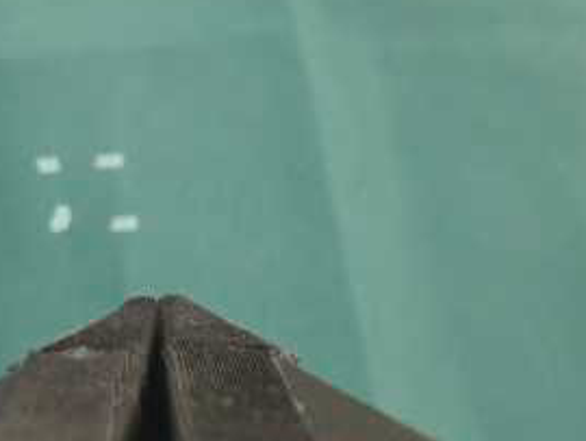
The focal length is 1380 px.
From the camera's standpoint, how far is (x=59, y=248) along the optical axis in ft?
1.45

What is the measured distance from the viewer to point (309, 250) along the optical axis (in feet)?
1.48

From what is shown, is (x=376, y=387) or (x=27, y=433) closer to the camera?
(x=27, y=433)

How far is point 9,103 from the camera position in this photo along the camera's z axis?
1.580ft

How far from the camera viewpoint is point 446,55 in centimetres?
51.5

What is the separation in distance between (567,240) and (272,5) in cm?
14.5

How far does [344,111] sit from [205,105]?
49 millimetres

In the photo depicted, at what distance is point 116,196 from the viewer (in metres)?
0.46

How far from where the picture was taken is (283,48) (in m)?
0.51

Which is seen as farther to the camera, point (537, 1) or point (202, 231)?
point (537, 1)

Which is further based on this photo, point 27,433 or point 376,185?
point 376,185

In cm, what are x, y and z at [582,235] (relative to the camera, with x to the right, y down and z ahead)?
(9.4, 0.5, 46.4)

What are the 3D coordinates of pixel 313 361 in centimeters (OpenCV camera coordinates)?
(0.6, 4.3, 42.2)

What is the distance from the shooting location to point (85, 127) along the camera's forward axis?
18.79 inches

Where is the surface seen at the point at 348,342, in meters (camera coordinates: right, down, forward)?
(0.017, 0.037, 0.428)

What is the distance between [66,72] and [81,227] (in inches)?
2.86

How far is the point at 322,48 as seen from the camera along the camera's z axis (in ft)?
1.68

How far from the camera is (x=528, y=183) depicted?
0.48 meters

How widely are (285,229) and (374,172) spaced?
40 mm

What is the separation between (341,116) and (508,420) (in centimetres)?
13.0

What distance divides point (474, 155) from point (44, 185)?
14.7 cm

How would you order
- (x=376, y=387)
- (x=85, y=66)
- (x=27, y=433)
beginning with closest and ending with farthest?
(x=27, y=433), (x=376, y=387), (x=85, y=66)

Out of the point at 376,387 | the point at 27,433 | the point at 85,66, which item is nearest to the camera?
the point at 27,433
